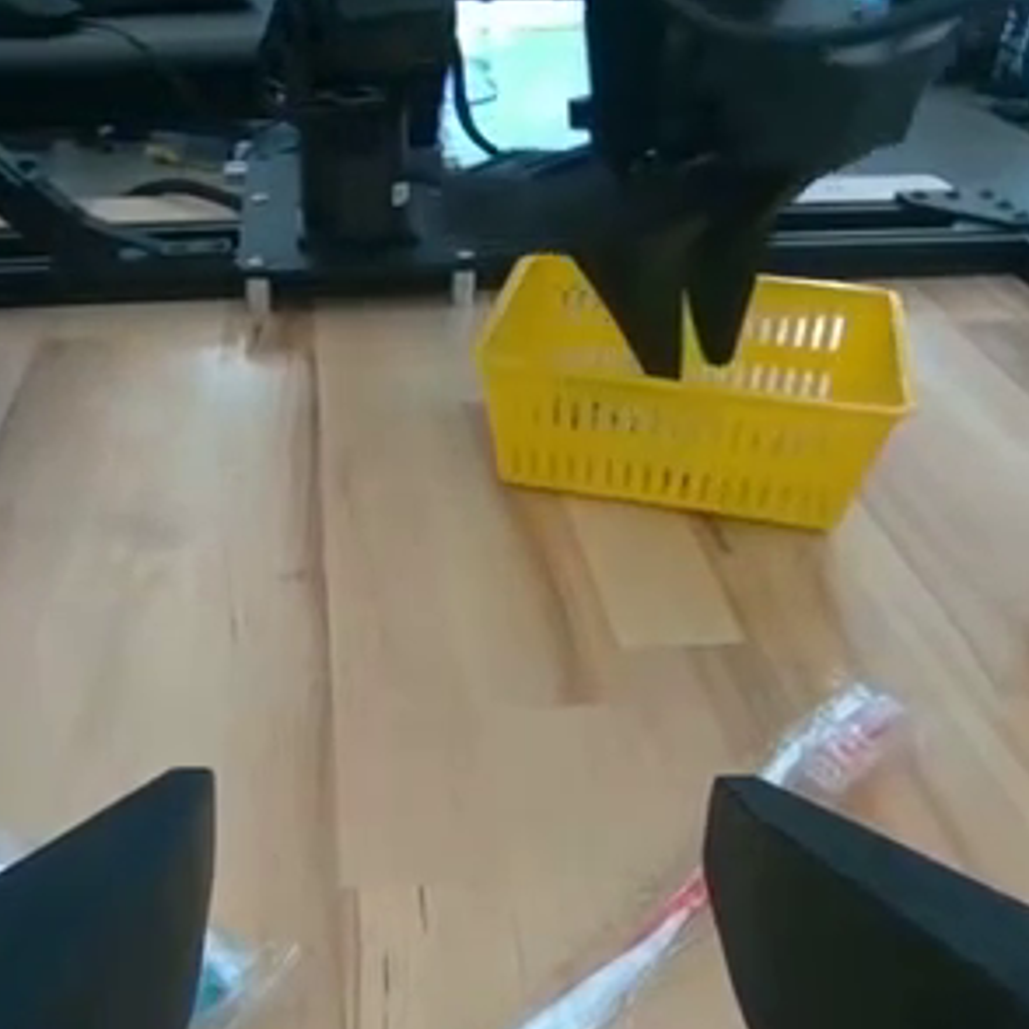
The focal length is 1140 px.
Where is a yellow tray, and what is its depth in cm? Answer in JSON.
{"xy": [747, 439], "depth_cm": 39.5}
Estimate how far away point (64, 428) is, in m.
0.489
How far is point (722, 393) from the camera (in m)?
0.385
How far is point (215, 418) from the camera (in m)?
0.493
